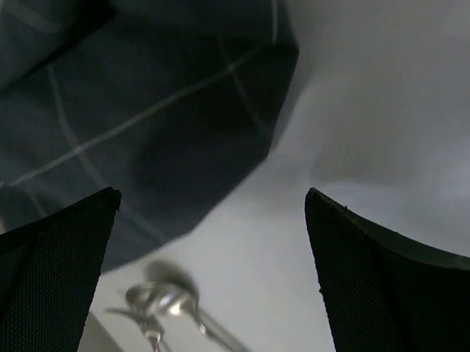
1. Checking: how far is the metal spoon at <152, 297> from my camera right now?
25.9 centimetres
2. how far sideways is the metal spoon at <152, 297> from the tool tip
4.9 centimetres left
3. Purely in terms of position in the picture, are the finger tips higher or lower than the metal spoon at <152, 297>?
higher
